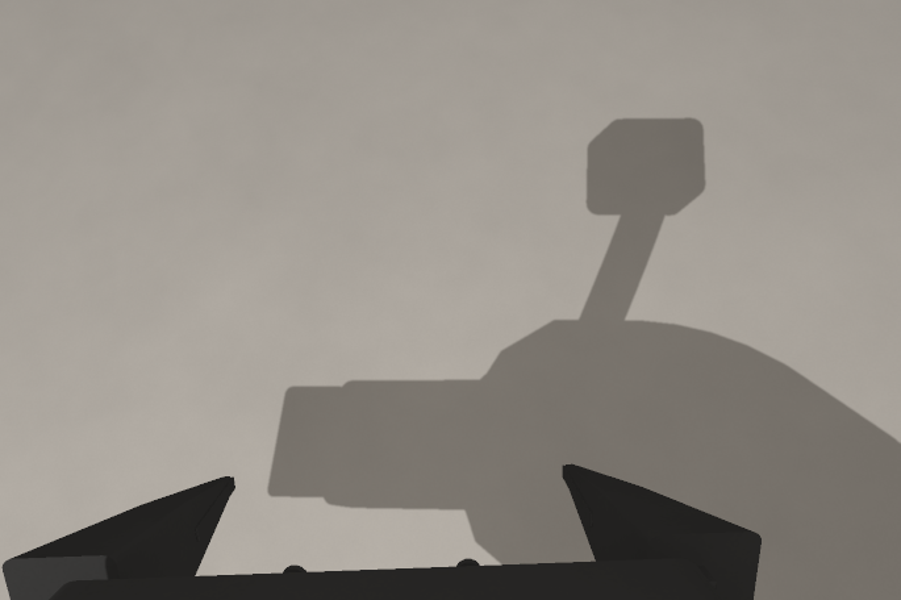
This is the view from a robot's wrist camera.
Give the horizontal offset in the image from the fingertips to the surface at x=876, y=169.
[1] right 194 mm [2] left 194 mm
[1] right 194 mm
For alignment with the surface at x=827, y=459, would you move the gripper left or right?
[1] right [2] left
[1] right
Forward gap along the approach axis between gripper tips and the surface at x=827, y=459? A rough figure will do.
12 mm
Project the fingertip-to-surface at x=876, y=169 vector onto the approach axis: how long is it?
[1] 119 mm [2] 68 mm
[2] 68 mm
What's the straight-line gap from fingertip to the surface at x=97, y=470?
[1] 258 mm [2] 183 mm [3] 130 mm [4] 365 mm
[3] 130 mm
